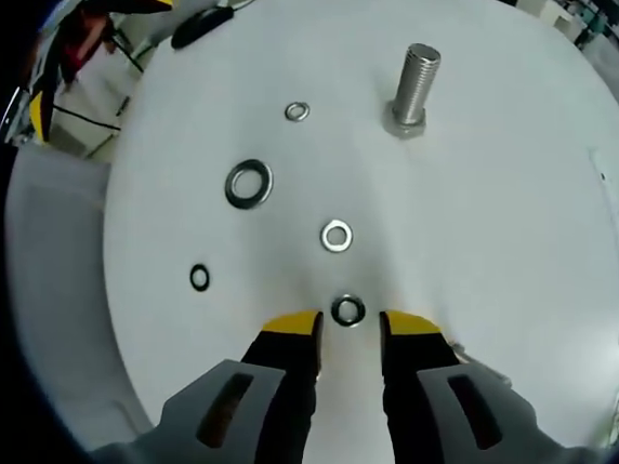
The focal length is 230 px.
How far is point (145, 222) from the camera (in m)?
0.141
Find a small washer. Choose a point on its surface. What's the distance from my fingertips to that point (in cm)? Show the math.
Where the fingertips would meet: pixel (347, 317), depth ≈ 12.5 cm
Small washer: pixel (338, 224), depth ≈ 13.7 cm
Ahead = object depth − fingertip depth = 13.7 − 12.5 = 1.2 cm
Right of the fingertips ≈ -0.5 cm
Down from the fingertips ≈ -5.5 cm
Straight-line distance = √(ahead² + right² + down²) = √(1.2² + (-0.5)² + (-5.5)²) = 5.7 cm
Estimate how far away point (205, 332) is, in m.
0.119
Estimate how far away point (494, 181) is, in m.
0.143
